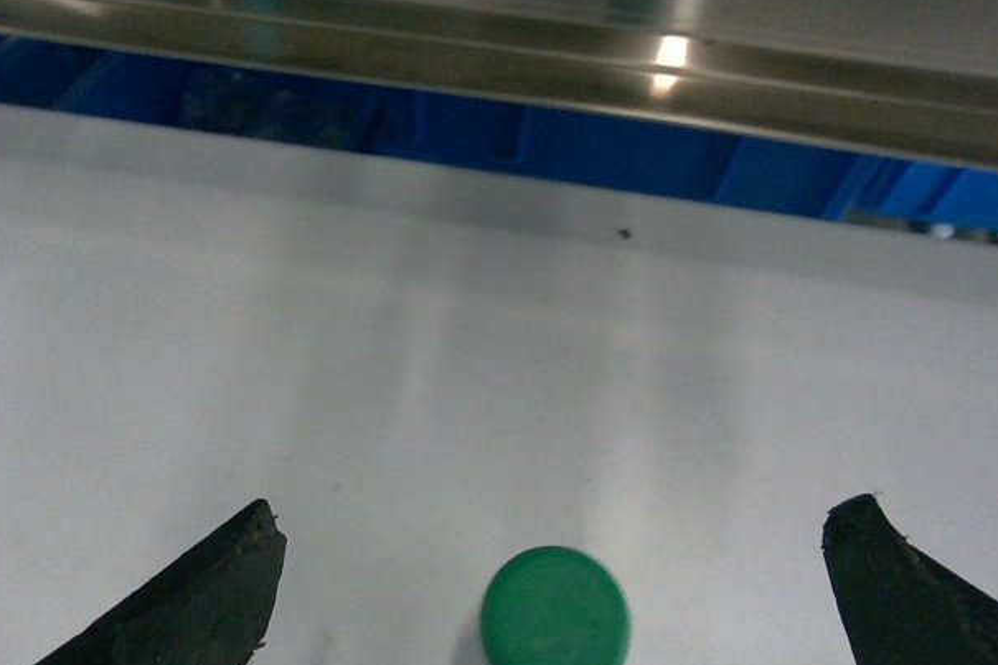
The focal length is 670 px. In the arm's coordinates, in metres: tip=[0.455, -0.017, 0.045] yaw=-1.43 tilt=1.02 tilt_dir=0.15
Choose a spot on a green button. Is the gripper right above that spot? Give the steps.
Green button: pixel (556, 626)
Going straight down, the gripper lands at: (537, 601)
Error right in the image ≈ 0.004 m
Error up in the image ≈ -0.006 m
Image right, in the arm's axes = (cos(yaw), sin(yaw)) = (cos(-1.43), sin(-1.43)) = (0.140, -0.990)
Image up, in the arm's axes = (-sin(yaw), cos(yaw)) = (0.990, 0.140)
Move = error right × image right + error up × image up = 0.004 × (0.140, -0.990) + (-0.006) × (0.990, 0.140) = (-0.005, -0.005) m
New position = tip + move = (0.455, -0.017) + (-0.005, -0.005) = (0.450, -0.022) m
Distance to move = √((-0.005)² + (-0.005)²) = 0.007 m
Lined up (within 0.02 m)? 0.007 < 0.02, so yes
